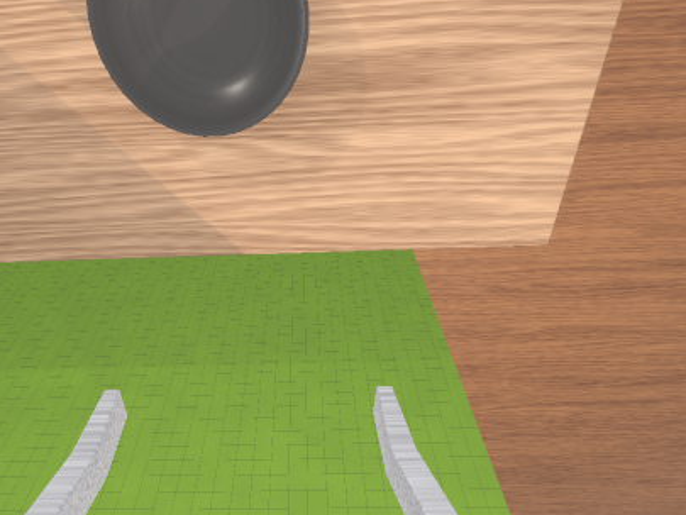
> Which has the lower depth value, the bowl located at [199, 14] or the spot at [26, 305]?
the bowl located at [199, 14]
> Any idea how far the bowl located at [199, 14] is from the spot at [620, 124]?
50.7 inches
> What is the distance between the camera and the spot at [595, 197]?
57.6 inches
